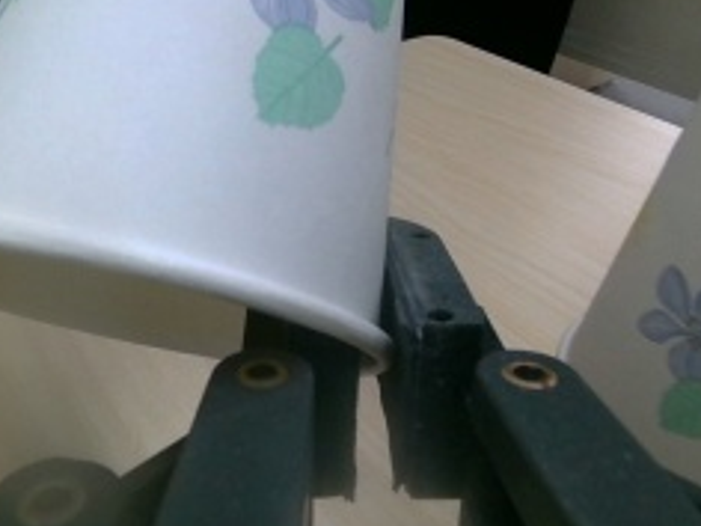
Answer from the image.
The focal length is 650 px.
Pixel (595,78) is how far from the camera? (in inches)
65.8 inches.

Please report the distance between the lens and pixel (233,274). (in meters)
0.068 meters.

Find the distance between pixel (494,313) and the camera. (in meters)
0.328 meters.

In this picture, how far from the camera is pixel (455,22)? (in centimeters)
103.6 centimeters.

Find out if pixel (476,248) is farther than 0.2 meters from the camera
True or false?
True.

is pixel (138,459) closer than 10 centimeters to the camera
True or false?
False.

